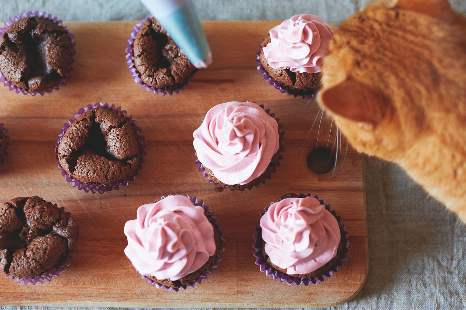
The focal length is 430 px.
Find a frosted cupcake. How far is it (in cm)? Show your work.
Pixel: (174, 242)
Opposite edges: (128, 243), (222, 240)
Size in pixels = √((222 − 128)² + (243 − 240)²) = 94 px
Real size ≈ 6.7 cm
Distance from the camera = focal length × real size ÷ size in pixels = 430 × 6.7 ÷ 94 = 30.6 cm
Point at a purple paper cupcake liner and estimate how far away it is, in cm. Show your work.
Pixel: (215, 260)
Opposite edges: (177, 292), (213, 211)
Size in pixels = √((213 − 177)² + (292 − 211)²) = 89 px
Real size ≈ 6.8 cm
Distance from the camera = focal length × real size ÷ size in pixels = 430 × 6.8 ÷ 89 = 32.9 cm
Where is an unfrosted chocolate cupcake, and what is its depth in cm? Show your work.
Pixel: (100, 147)
Opposite edges: (58, 149), (139, 147)
Size in pixels = √((139 − 58)² + (149 − 147)²) = 81 px
Real size ≈ 6.2 cm
Distance from the camera = focal length × real size ÷ size in pixels = 430 × 6.2 ÷ 81 = 32.9 cm
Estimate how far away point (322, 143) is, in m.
0.356
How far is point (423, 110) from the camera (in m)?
0.244
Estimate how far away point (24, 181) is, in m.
0.350
